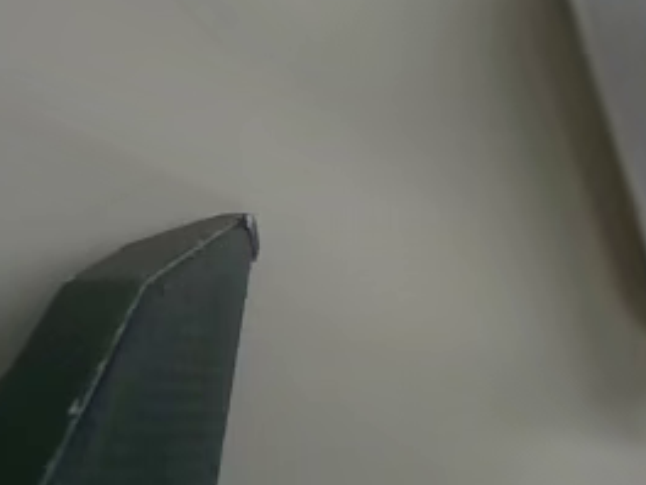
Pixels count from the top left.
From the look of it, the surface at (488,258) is 5.0 inches from the camera.
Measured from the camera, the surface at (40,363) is 2.8 inches away.
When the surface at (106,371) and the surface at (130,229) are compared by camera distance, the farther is the surface at (130,229).
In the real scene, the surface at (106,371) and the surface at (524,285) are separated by 2.9 inches, point to point.
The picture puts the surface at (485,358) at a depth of 4.9 inches.
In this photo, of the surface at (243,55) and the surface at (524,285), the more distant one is the surface at (524,285).
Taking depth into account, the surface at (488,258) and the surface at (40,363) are 2.7 inches apart.
